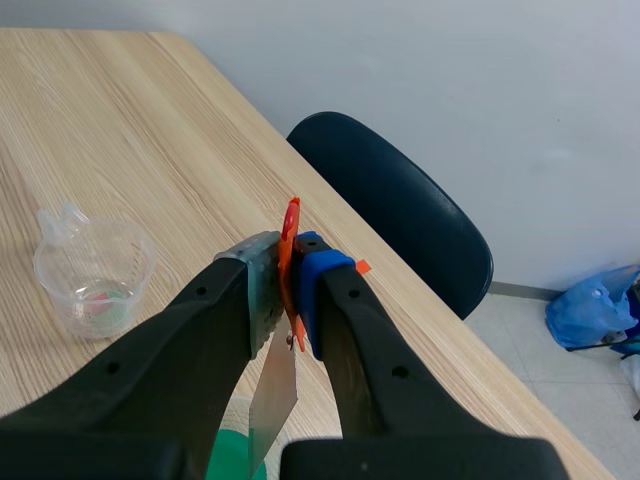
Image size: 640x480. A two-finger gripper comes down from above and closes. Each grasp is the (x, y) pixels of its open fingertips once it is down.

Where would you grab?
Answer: [[25, 259], [84, 269]]

